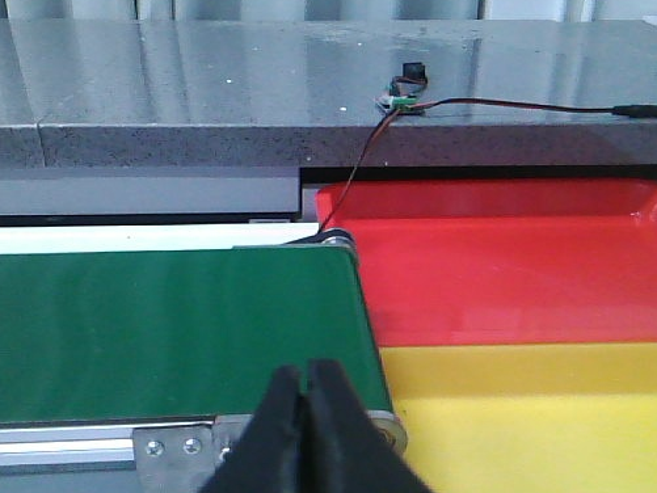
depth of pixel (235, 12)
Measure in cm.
114.7 centimetres

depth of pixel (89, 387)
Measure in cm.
28.5 centimetres

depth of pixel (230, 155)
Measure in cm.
55.8 centimetres

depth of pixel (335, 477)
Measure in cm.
7.9 centimetres

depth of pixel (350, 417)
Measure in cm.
9.3 centimetres

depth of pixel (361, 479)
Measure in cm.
7.7 centimetres

